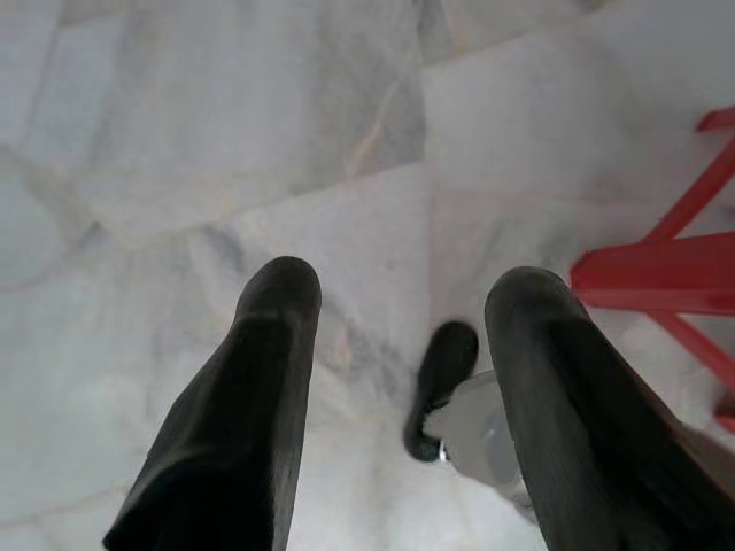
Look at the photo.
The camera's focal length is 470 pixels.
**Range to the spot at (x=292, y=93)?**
65.9 centimetres

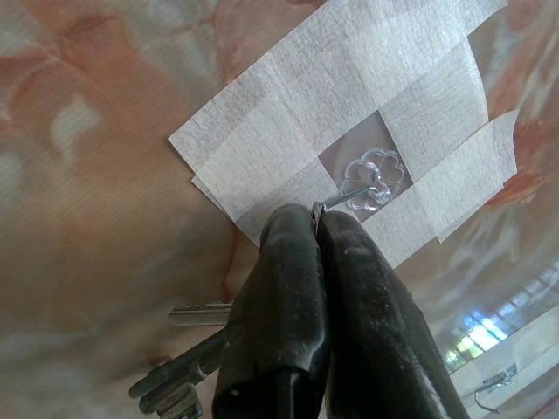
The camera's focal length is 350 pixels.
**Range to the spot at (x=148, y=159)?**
9.4 centimetres

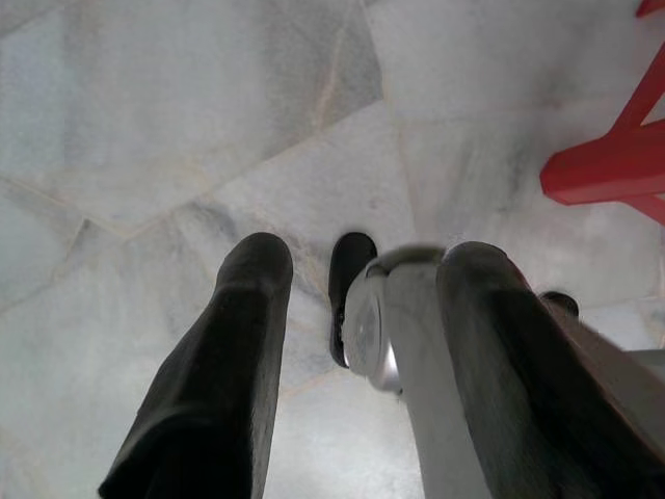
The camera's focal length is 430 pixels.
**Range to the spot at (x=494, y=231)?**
62.7 centimetres

